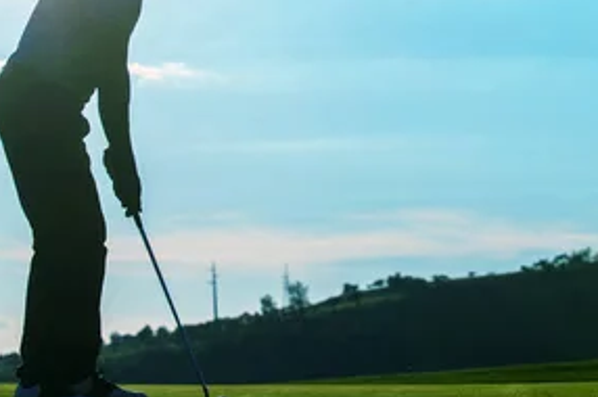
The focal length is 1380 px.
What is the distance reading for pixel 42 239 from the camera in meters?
8.37

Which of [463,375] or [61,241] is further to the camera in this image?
[463,375]

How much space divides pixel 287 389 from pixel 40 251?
3408 millimetres

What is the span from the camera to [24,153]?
834 centimetres

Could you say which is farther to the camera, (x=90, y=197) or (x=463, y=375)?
(x=463, y=375)

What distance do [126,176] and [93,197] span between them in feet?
0.79

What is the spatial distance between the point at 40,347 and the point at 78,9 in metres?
2.06

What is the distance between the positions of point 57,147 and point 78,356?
126cm

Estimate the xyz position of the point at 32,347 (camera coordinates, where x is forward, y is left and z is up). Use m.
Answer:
(8.46, 1.62, -0.90)

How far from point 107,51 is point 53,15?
42 cm

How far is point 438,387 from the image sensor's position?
11.1 m

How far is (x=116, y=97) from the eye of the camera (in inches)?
330

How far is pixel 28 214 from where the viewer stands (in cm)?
844

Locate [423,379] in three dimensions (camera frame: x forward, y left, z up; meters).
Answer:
(31.85, -2.85, -4.13)

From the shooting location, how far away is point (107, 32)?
831 cm

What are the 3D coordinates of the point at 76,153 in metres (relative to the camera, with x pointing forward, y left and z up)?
(8.36, 1.35, 0.27)

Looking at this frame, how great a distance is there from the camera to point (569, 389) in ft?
31.2

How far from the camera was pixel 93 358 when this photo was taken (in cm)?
844

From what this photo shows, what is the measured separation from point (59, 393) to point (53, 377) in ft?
0.35

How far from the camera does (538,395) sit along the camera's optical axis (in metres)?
8.82
